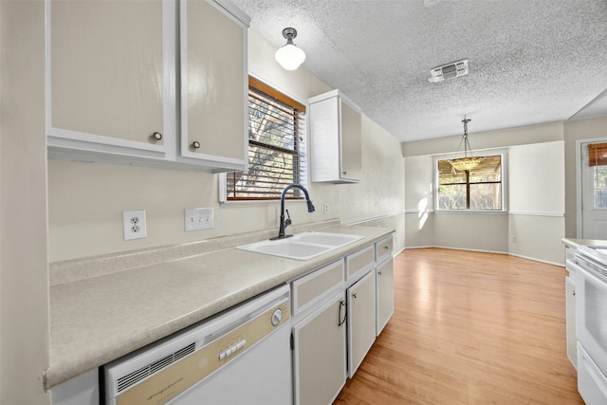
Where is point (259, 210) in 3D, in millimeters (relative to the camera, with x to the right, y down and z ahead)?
(-309, 53, 1771)

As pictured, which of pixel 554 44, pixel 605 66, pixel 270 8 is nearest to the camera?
pixel 270 8

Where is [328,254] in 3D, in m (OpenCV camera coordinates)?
(0.13, 0.27, 1.31)

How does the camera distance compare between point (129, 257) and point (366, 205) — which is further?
point (366, 205)

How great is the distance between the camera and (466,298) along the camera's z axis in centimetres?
289

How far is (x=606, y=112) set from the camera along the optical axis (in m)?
3.71

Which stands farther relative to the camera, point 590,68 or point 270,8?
point 590,68

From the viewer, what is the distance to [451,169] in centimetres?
543

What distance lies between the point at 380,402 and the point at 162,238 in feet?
4.94

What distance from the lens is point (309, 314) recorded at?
117 centimetres

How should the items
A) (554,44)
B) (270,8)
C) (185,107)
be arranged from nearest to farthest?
(185,107) < (270,8) < (554,44)

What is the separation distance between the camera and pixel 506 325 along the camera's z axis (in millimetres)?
2268

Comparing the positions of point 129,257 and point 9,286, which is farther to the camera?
point 129,257

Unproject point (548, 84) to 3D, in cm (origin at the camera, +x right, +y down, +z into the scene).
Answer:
(268, -129, 276)

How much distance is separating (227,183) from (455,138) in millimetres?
5104

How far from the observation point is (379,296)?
6.58ft

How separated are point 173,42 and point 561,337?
10.9 ft

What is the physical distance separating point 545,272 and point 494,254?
1.16 meters

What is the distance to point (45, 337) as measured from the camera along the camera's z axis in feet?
1.27

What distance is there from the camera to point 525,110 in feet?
11.8

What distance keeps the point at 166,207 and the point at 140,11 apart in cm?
78

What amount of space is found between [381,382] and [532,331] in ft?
5.15

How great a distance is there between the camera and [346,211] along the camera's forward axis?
3.05 m
